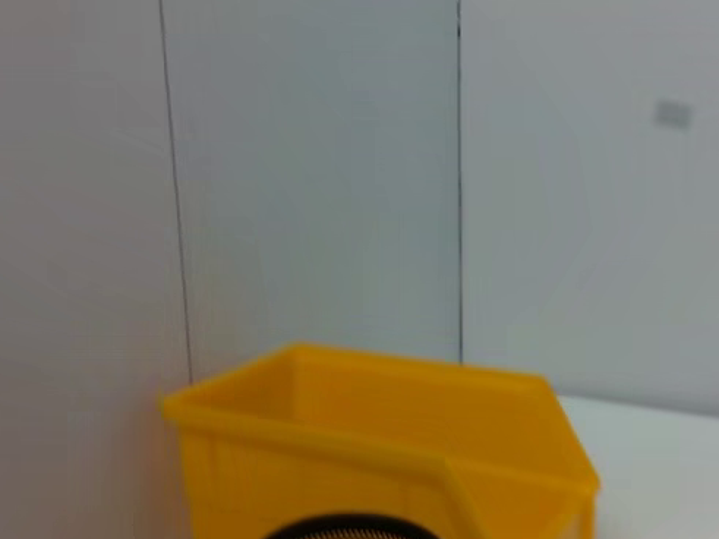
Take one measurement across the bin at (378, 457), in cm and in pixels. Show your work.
Actual span ≈ 23.7 cm
Edge pixels: (184, 469), (593, 523)
Span in the image = √((593 − 184)² + (523 − 469)²) = 413 px
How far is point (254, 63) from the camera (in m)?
0.62
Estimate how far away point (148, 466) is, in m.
0.56
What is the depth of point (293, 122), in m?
0.66
